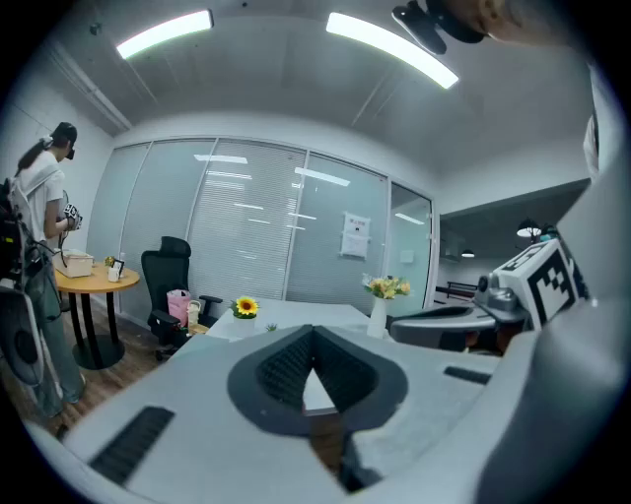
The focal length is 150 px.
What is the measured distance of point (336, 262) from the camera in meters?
1.61

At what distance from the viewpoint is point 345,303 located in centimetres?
161.8

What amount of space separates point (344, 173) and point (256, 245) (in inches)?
52.51

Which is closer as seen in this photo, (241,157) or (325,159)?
(241,157)

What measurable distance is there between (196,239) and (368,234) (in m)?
1.89

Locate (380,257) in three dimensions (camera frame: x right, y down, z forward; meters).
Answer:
(0.820, 0.066, 1.752)

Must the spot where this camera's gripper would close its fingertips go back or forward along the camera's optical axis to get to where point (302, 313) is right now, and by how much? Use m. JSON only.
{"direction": "forward", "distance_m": 0.892}

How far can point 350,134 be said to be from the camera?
1.76 m

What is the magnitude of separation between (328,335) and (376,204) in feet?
6.47

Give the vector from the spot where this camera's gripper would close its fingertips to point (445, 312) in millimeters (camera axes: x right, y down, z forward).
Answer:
(119, 5, 1)

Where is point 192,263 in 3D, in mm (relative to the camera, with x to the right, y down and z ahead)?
(-1227, 114, 1263)

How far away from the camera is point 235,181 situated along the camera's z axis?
4.540ft

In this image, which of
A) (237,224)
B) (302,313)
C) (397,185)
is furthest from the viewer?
(397,185)

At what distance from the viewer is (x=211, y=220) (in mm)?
1322

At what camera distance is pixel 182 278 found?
1.12 metres

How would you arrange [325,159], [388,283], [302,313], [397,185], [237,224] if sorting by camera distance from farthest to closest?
[397,185]
[325,159]
[237,224]
[302,313]
[388,283]

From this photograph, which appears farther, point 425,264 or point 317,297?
point 425,264

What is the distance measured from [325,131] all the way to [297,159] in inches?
26.43

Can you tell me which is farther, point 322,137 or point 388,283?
point 322,137

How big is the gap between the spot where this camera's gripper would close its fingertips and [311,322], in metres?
0.85

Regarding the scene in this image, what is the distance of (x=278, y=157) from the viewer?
1.50 metres

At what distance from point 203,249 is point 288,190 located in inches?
42.25

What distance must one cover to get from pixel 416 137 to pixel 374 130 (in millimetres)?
1063

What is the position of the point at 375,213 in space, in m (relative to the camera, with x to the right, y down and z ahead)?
(0.770, -0.493, 1.760)

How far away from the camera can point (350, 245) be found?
5.419ft

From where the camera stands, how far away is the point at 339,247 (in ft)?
5.34

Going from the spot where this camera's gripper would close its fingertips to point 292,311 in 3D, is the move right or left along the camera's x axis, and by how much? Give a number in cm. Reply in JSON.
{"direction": "left", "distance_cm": 16.2}
